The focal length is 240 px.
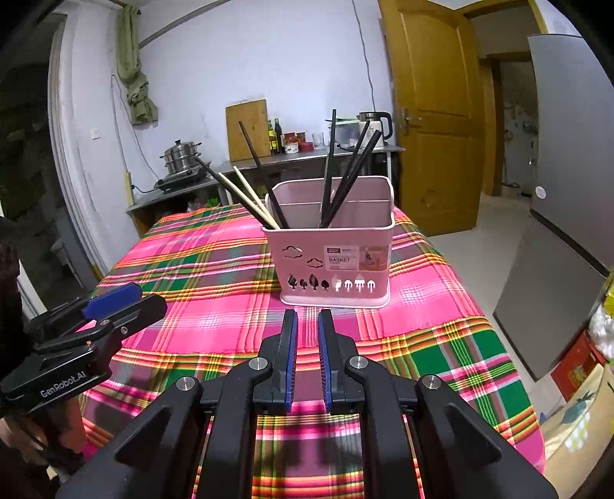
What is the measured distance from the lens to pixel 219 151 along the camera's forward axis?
1.58 m

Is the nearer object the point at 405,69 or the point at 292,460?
the point at 292,460

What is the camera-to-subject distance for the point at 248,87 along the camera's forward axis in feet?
4.44

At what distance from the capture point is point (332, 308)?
11.59 inches

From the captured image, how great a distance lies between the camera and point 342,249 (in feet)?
0.82

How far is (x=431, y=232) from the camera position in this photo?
5.509ft

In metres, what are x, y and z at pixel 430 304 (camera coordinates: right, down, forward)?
(0.155, 0.058, 0.260)

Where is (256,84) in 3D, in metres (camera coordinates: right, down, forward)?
(-0.346, -1.253, 1.348)

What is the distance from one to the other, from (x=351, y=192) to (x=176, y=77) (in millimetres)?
1893

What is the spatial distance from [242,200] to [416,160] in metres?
1.51

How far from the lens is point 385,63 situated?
4.188 feet

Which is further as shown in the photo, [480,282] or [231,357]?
[480,282]

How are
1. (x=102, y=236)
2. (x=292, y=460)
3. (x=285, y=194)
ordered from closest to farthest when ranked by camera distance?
(x=292, y=460) < (x=285, y=194) < (x=102, y=236)

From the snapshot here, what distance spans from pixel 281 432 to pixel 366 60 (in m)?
2.03

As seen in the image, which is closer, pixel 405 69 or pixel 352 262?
pixel 352 262

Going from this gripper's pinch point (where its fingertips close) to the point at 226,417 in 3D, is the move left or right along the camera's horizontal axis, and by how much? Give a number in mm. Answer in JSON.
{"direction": "left", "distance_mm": 23}

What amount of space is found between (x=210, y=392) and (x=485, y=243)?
6.914ft

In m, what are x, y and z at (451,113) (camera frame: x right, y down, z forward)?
(1.034, -1.019, 1.192)

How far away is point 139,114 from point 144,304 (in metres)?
1.92

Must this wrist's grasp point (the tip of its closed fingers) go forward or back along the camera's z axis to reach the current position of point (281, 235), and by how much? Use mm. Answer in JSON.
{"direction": "forward", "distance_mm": 128}

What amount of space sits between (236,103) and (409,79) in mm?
1215

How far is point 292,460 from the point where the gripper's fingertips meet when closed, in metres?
0.13

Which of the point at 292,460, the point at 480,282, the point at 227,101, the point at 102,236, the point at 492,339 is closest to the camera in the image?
the point at 292,460

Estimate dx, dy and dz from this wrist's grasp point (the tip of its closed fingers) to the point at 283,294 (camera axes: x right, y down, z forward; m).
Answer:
(-0.030, 0.013, 0.186)

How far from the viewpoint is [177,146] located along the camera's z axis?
1252 mm

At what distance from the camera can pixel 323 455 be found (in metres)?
0.14

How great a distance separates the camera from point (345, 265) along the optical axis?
26.2 centimetres
